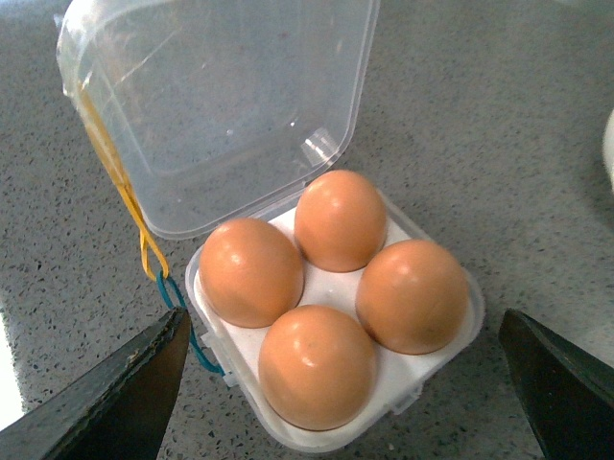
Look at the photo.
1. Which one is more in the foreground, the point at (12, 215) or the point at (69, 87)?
point at (69, 87)
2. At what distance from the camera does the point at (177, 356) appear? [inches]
3.7
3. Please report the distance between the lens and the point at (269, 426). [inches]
5.0
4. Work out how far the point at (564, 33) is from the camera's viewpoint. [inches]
14.7
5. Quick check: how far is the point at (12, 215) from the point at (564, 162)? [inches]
14.2
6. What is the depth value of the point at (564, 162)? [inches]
10.2
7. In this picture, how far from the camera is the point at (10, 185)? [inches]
9.8
